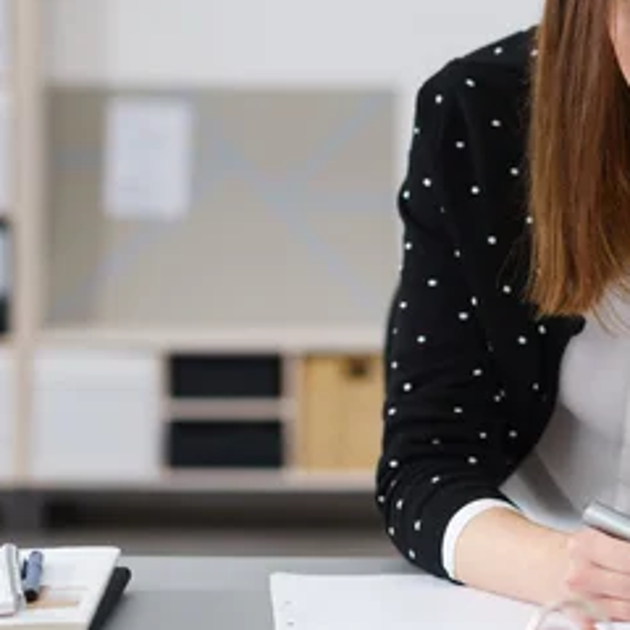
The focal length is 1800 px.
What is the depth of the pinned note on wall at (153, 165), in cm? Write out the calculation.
Opposite edges: (148, 96), (148, 220)
Actual size across the line of sight ≈ 33.5 cm
Apparent size = 220 - 96 = 124 px
Distance = focal length × actual size / apparent size = 1800 × 33.5 / 124 = 486.3 cm
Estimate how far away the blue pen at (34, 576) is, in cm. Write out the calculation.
Opposite edges: (34, 549), (30, 603)
Actual size across the line of sight ≈ 3.9 cm
Apparent size = √((34 - 30)² + (603 - 549)²) = 54 px
Distance = focal length × actual size / apparent size = 1800 × 3.9 / 54 = 130.0 cm
